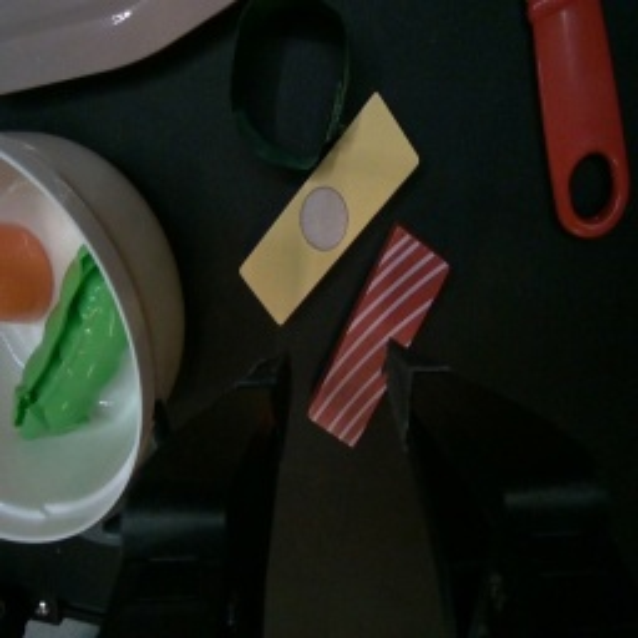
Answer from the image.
Prompt: Compute the depth of the red spatula at (579, 113) in camera coordinates.
Response: 5.3 inches.

Prompt: How much is the distance from the white bowl at (140, 302) to the red spatula at (579, 113)?
Response: 6.4 inches.

Prompt: How far is pixel (370, 305) from me, looking through this camera?
Response: 6.5 inches.

Prompt: Which is nearer to us in this shot, the striped bacon strip at (377, 332) or the white bowl at (140, 302)?
Response: The white bowl.

Prompt: Based on this photo, what's the distance between the yellow slice at (330, 208) and the striped bacon strip at (377, 332)?
Response: 1.8 inches.

Prompt: distance from camera to the yellow slice at (330, 208)?
Response: 6.2 inches.

Prompt: Is pixel (155, 539) or pixel (272, 290) the nearer one?
Response: Pixel (155, 539).

Prompt: If I'm looking through this camera, how far away is pixel (529, 245)?
Response: 6.2 inches.

